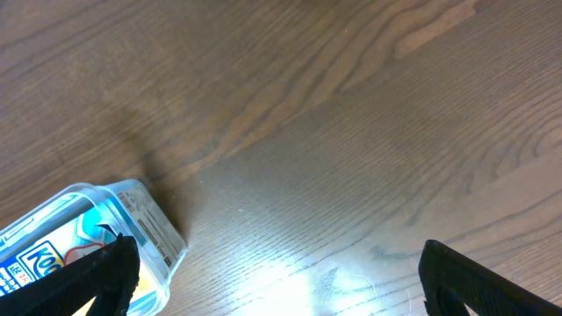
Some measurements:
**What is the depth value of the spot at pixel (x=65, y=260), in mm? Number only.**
305

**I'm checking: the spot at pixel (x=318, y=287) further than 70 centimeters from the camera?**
no

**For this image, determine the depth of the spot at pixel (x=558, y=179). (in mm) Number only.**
330

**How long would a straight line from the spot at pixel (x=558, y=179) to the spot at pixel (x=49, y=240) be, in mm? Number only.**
578

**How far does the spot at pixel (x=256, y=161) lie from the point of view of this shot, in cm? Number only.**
33.0

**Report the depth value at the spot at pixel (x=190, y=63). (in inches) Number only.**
12.6

